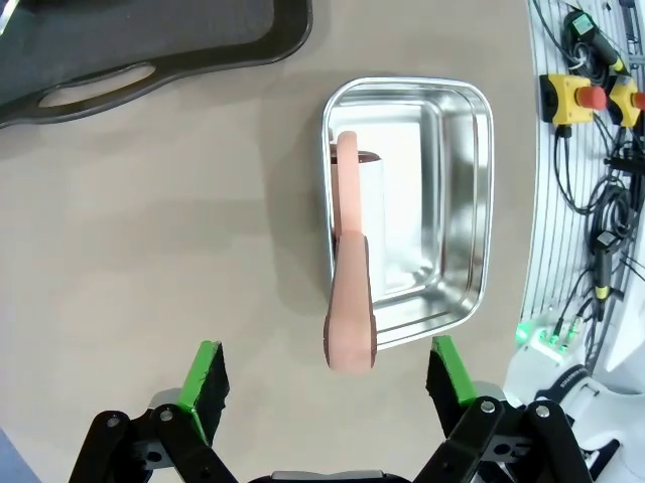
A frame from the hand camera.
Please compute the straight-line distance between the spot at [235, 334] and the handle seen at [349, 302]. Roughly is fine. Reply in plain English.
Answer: That's roughly 176 mm.
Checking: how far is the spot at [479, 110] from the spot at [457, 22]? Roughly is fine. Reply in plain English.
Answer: ~99 mm
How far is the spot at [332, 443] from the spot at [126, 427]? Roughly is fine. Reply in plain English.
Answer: Estimated: 322 mm.
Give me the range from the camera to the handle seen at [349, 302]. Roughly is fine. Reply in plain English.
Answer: 135 mm or so.
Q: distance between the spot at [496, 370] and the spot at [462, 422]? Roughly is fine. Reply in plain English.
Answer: About 380 mm, straight-line.
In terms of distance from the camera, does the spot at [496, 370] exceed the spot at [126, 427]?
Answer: yes
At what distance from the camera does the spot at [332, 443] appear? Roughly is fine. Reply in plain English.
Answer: Looks like 356 mm.
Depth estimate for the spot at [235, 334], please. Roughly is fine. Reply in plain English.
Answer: It's 283 mm away.
